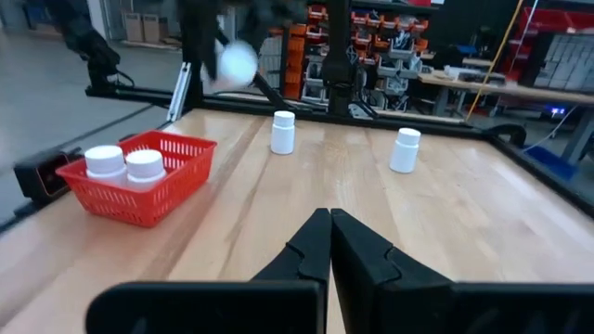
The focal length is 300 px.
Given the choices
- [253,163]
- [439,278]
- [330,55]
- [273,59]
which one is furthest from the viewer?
[273,59]

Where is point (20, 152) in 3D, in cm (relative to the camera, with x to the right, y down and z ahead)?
(-197.2, -11.3, 210.7)

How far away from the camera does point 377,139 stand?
2.166ft

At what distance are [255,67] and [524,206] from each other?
0.443 meters

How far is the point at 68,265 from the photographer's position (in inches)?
10.83

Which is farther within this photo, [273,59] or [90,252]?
[273,59]

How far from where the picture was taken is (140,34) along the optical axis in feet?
15.465

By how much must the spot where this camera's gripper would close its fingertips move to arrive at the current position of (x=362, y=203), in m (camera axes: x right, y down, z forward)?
(0.080, 0.031, 0.311)

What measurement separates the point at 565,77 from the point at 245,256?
2.926 m

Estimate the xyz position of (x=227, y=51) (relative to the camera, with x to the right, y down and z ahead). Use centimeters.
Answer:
(-7.1, -11.9, 30.2)

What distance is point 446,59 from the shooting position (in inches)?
135.30

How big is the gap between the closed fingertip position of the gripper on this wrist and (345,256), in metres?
0.031

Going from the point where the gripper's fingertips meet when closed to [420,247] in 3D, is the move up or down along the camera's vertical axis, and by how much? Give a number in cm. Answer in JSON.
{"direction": "down", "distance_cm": 7.2}

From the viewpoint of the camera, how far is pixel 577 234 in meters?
0.395

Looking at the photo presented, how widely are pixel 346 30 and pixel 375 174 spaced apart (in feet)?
1.038

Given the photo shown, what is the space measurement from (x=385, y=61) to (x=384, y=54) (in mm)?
55

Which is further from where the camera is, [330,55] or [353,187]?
[330,55]

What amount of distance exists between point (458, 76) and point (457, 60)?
55.53 inches

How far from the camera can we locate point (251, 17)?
0.322m

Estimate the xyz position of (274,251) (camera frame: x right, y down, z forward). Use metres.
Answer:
(-0.025, 0.088, 0.317)

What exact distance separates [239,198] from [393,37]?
7.205 ft

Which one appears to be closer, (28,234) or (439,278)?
(439,278)

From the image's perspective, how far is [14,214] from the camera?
33.3 cm

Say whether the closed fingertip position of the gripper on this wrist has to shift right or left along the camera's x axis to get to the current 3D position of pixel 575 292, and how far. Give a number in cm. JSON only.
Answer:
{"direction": "right", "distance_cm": 2.1}

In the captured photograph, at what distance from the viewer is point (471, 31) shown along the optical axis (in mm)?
3627

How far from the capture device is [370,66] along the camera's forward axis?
232.8cm

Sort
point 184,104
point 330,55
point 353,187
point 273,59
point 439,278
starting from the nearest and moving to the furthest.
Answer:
point 439,278 → point 353,187 → point 330,55 → point 184,104 → point 273,59
